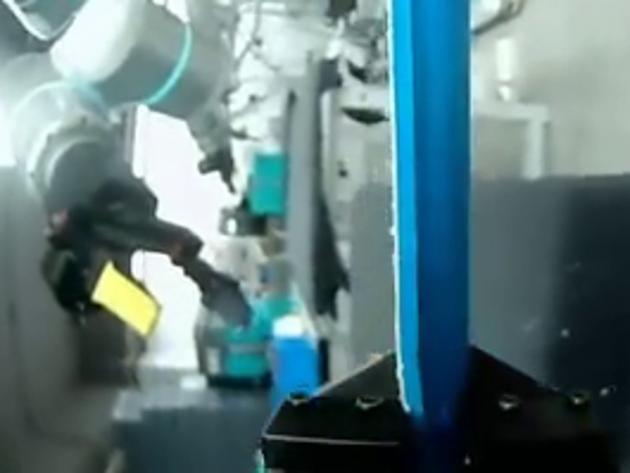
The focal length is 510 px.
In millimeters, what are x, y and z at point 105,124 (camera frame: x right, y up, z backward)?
(-185, 88, -403)

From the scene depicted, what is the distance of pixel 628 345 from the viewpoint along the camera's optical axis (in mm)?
171

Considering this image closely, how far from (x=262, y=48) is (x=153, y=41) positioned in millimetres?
4899

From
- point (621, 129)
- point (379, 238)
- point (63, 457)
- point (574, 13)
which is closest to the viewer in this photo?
point (379, 238)

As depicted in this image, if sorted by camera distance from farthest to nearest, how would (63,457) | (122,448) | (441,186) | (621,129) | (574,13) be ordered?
(63,457)
(122,448)
(574,13)
(621,129)
(441,186)

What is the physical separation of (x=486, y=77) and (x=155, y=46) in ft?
5.63

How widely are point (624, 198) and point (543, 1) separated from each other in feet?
5.13

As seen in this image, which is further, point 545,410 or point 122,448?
point 122,448

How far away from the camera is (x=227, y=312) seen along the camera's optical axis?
35.7 cm

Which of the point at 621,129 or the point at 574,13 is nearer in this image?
the point at 621,129

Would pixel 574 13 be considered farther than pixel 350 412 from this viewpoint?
Yes

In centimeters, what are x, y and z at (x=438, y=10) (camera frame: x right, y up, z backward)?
(1.6, 3.1, -6.2)

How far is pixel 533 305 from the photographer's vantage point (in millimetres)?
248

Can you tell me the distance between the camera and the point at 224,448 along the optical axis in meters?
1.85

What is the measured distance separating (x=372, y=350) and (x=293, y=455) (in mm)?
572

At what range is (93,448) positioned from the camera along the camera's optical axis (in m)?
4.71

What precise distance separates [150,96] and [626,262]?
0.45 m

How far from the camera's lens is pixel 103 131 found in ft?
1.29

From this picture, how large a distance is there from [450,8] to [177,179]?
5.52 meters

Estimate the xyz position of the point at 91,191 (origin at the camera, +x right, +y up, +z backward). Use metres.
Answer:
(-0.160, 0.026, -0.331)

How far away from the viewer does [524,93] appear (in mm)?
1566

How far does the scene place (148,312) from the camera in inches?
10.51

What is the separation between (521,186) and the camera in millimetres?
263
